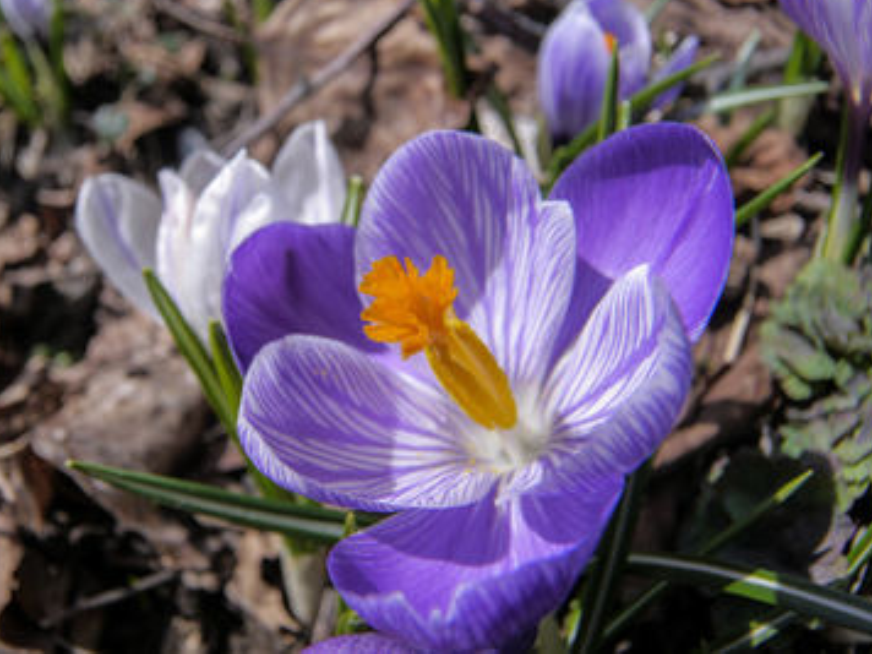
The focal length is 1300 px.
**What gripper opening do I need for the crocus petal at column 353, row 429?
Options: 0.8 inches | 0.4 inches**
0.8 inches

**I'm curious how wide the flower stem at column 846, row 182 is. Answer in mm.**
4 millimetres

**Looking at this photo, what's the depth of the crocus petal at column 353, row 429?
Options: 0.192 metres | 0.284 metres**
0.192 metres

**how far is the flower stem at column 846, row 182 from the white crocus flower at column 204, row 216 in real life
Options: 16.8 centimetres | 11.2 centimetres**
11.2 centimetres

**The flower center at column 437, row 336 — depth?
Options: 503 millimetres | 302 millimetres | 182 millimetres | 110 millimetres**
182 millimetres

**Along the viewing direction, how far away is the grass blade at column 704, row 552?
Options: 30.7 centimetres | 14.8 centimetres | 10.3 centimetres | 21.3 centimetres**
21.3 centimetres

